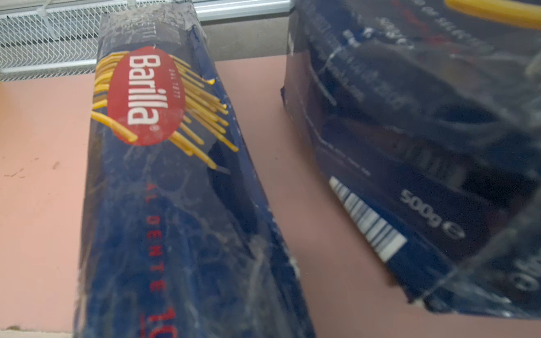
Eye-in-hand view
<question>Which sits closer to the camera, the surface at (458, 214) or the surface at (434, 39), in this frame?</question>
<answer>The surface at (458, 214) sits closer.</answer>
<question>Which sits closer to the camera, the surface at (406, 210) or the surface at (524, 16), in this frame?</question>
<answer>The surface at (406, 210) sits closer.</answer>
<question>Which sits closer to the camera, the surface at (404, 258) or the surface at (38, 213), in this frame?</question>
<answer>The surface at (404, 258) sits closer.</answer>
<question>Can you estimate how far the surface at (404, 258) is from the surface at (458, 214)?</question>
<answer>I get 1.0 inches.</answer>
